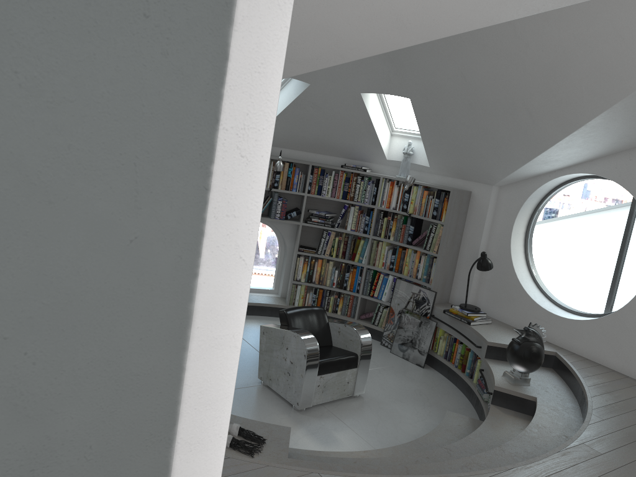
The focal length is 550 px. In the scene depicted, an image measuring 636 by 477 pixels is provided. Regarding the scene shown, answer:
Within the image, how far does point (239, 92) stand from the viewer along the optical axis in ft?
4.57

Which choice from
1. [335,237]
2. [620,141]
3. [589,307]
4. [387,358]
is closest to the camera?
[620,141]

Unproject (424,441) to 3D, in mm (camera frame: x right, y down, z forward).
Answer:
(836, 1726, 4321)

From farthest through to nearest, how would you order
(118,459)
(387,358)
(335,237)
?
(335,237)
(387,358)
(118,459)

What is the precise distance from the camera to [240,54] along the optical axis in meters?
1.37

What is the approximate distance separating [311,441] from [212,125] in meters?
3.61

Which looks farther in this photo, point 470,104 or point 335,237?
point 335,237

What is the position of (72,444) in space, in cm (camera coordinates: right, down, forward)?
(-60, 54, 134)

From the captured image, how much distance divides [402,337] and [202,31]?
18.6ft

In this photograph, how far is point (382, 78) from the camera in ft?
18.4

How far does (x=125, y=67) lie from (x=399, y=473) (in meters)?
2.85

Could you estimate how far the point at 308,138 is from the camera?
692cm

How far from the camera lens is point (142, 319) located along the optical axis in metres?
1.38

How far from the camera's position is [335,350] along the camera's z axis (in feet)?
17.2

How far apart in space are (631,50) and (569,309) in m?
3.16

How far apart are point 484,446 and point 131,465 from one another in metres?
3.28

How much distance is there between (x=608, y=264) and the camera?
913 inches

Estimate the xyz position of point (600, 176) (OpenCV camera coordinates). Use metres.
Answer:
(2.75, -0.45, 5.37)

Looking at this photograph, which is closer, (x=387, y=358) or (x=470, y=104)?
(x=470, y=104)

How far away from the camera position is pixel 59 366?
1.28 meters

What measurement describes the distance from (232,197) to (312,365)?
11.7 feet

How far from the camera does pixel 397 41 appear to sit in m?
2.82

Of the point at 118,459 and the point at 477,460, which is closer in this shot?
the point at 118,459
